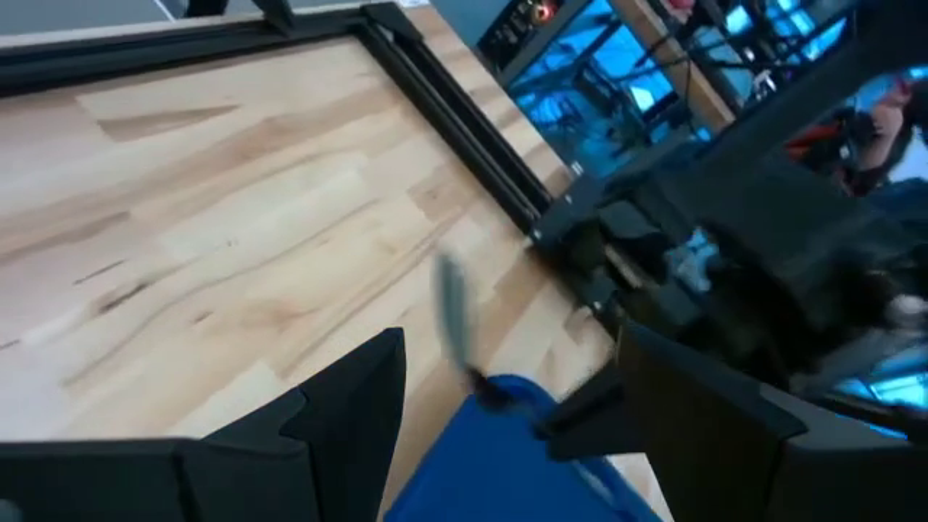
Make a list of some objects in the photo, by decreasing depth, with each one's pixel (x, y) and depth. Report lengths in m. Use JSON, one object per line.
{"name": "black metal frame", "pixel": [383, 29], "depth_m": 0.554}
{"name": "blue cloth", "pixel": [485, 466], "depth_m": 0.380}

